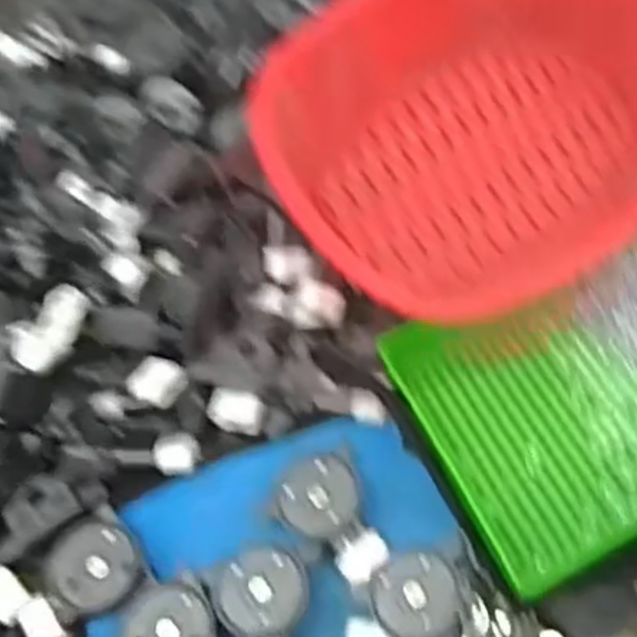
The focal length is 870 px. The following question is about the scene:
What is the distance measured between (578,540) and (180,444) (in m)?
0.210

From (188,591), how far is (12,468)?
0.381 ft

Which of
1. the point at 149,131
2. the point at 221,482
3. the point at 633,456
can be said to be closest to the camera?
the point at 633,456

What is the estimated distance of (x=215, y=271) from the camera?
498 millimetres

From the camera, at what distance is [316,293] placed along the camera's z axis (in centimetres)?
48.8

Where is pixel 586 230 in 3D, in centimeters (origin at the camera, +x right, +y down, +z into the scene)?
(15.6, -5.1, 49.1)

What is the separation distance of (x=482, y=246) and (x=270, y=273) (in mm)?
123

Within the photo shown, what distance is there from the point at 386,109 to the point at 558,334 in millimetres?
168

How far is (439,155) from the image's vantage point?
51.1cm

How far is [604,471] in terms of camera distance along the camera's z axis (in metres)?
0.436

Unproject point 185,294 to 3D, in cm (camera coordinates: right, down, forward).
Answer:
(-7.3, -1.4, 49.4)

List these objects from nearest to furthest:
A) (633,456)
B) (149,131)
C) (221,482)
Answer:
(633,456) → (221,482) → (149,131)

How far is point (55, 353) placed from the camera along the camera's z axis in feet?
1.562

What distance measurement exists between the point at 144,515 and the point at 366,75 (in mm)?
275

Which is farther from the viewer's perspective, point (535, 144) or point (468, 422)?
point (535, 144)

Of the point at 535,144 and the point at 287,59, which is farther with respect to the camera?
the point at 535,144

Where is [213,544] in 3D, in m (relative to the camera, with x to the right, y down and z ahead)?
(-0.052, 0.113, 0.456)

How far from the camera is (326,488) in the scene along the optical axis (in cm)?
44.4

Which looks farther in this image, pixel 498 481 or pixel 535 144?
pixel 535 144

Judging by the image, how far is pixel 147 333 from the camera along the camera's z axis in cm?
48.7

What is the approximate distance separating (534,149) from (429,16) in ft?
0.346

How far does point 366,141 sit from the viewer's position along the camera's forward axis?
1.655 feet

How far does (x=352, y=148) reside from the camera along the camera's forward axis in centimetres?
50.0
